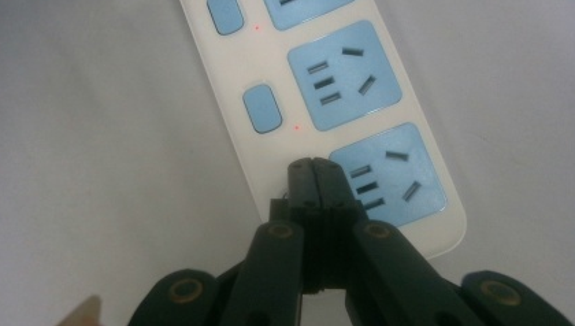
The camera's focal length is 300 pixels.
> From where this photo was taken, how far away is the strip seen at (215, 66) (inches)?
4.6
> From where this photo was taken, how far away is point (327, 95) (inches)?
4.4
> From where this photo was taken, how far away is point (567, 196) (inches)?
5.1
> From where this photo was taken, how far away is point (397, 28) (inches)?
5.4
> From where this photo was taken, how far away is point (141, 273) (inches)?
5.6
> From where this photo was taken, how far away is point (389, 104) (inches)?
4.3
